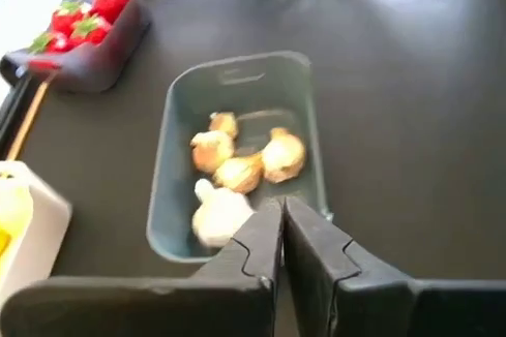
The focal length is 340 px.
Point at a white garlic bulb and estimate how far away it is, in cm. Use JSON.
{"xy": [225, 211], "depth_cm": 30.6}
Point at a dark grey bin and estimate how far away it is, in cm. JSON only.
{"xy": [257, 87], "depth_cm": 37.0}
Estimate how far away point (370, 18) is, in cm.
44.8
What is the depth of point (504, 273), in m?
0.271
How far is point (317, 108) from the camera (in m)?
0.393
